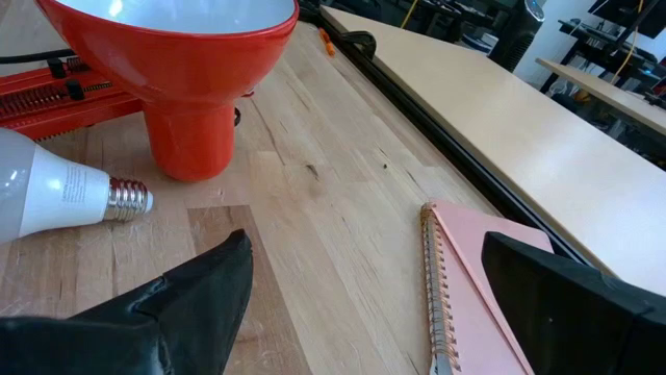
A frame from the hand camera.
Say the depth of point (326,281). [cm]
22.5 centimetres
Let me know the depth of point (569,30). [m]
3.282 metres
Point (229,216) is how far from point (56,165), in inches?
4.0 inches
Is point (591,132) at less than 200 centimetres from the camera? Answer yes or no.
Yes
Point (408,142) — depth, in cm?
43.2 centimetres
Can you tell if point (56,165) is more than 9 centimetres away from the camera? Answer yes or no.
Yes
